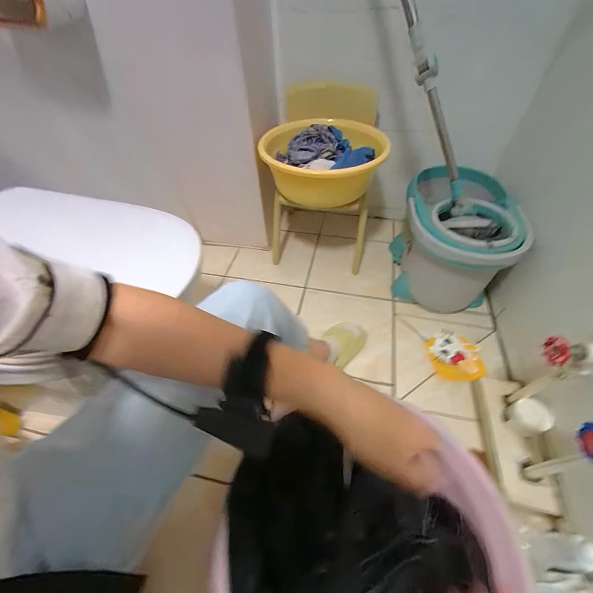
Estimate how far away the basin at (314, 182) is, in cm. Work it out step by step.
Opposite edges: (257, 152), (390, 152)
Real size ≈ 40.4 cm
Size in pixels = 390 - 257 = 133 px
Focal length ≈ 280 px
Depth = focal length * real size / size in pixels = 280 * 40.4 / 133 = 85.1 cm
